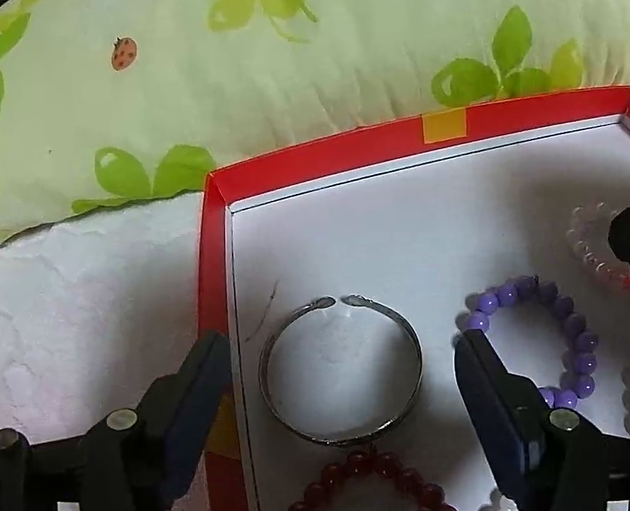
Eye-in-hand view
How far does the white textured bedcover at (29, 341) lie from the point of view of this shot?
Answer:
Approximately 0.199 m.
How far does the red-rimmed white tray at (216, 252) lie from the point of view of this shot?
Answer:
Approximately 0.191 m.
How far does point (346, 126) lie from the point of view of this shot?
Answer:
Approximately 0.226 m.
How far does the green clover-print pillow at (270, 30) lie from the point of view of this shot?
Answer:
Approximately 0.202 m.
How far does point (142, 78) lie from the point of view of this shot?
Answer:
Approximately 0.203 m.
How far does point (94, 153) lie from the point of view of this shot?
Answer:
Approximately 0.214 m.
